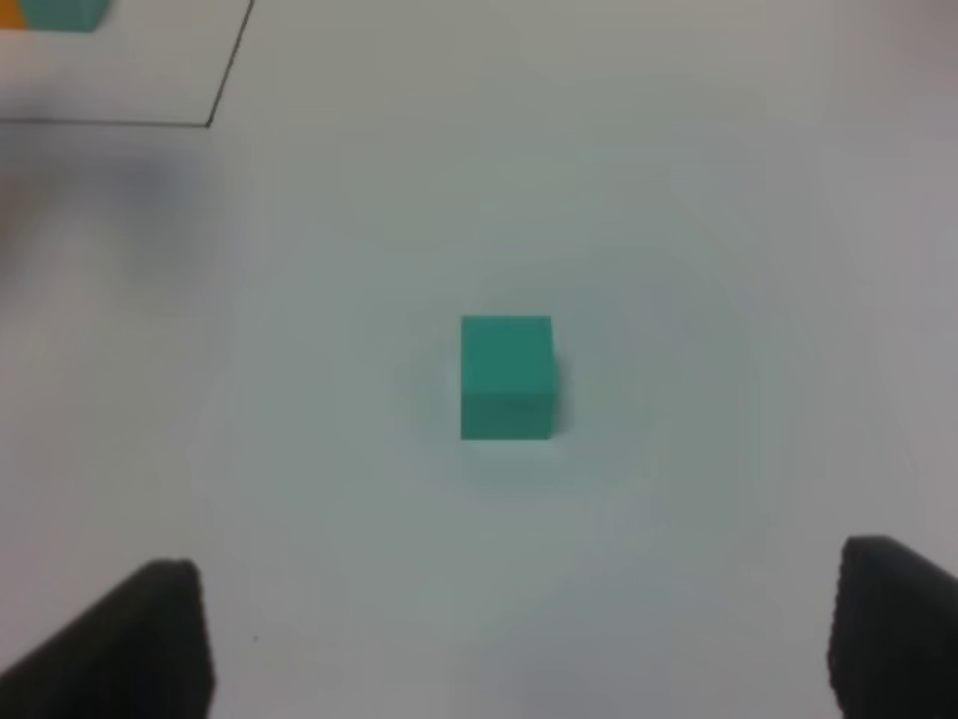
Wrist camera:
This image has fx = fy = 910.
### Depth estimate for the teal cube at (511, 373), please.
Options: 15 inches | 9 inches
15 inches

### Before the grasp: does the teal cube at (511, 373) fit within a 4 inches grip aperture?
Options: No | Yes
Yes

